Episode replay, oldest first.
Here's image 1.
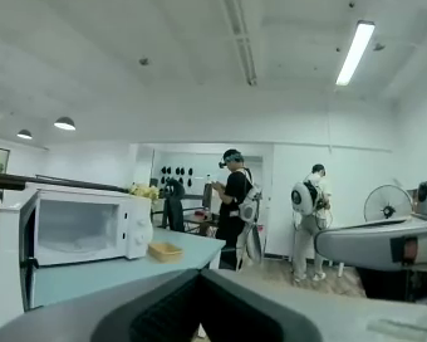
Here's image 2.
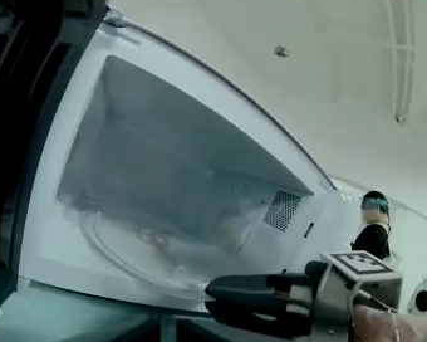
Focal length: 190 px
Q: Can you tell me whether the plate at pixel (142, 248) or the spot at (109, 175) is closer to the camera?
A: the plate at pixel (142, 248)
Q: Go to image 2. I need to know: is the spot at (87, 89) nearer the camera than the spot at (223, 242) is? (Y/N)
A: Y
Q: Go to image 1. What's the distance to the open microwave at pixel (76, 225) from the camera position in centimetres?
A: 69 cm
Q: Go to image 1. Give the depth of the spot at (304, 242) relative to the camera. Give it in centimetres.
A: 244 cm
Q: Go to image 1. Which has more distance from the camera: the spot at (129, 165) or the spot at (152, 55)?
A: the spot at (129, 165)
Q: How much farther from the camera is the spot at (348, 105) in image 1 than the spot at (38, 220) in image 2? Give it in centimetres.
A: 306 cm
